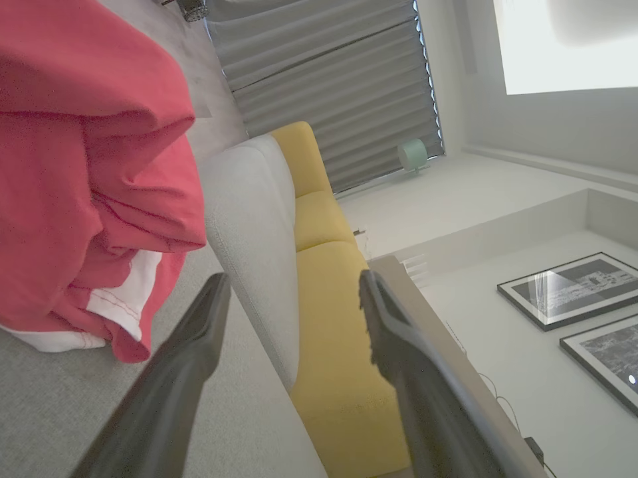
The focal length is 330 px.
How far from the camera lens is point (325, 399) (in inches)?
33.46

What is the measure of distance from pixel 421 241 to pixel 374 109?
2.124 meters

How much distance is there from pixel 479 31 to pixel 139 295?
397.4 cm

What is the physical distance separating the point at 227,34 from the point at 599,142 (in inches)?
130.66

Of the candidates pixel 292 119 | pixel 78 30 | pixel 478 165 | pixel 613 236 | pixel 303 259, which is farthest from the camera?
pixel 292 119

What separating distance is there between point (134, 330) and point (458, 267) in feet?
7.482

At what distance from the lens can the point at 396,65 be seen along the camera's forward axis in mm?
3591

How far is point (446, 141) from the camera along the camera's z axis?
3.930m

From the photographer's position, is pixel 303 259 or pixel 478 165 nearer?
pixel 303 259

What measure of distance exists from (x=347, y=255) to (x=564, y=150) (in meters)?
2.132

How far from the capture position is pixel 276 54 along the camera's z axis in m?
3.403

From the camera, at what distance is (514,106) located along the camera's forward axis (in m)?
3.036

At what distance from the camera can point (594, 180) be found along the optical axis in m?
2.216

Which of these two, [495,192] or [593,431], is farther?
[495,192]

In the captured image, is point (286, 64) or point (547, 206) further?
point (286, 64)

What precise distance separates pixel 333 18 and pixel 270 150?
2180 mm

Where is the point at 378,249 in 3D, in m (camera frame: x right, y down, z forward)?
(0.404, 0.073, 2.264)

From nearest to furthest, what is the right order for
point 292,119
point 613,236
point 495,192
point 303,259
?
1. point 303,259
2. point 613,236
3. point 495,192
4. point 292,119

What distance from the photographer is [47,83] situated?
116mm

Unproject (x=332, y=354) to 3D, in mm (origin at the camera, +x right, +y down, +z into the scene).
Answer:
(42, 356, 992)

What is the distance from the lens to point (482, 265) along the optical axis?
7.260ft

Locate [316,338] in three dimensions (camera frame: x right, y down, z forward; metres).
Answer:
(-0.010, 0.336, 1.077)

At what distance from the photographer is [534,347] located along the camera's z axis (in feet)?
4.930
